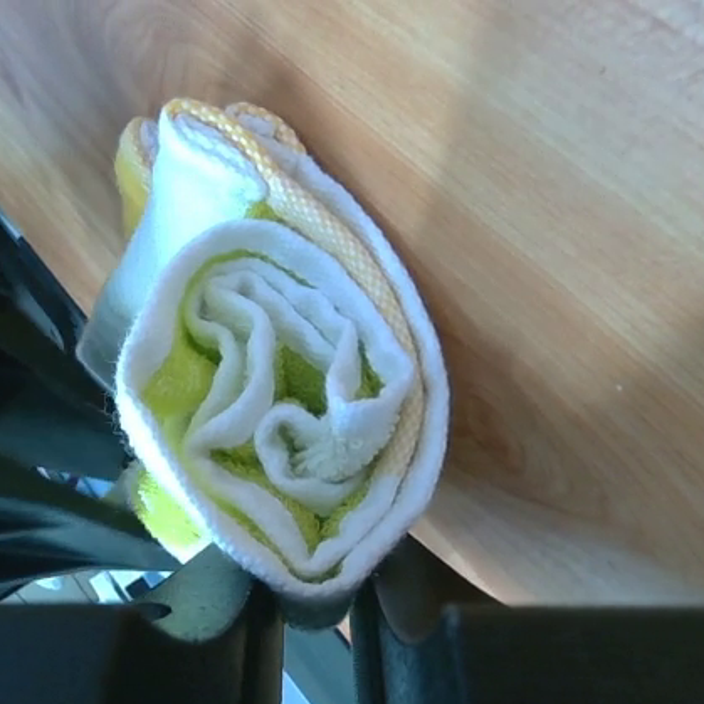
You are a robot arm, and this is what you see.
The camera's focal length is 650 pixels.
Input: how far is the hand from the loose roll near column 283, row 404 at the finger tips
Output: approx 1.9 inches
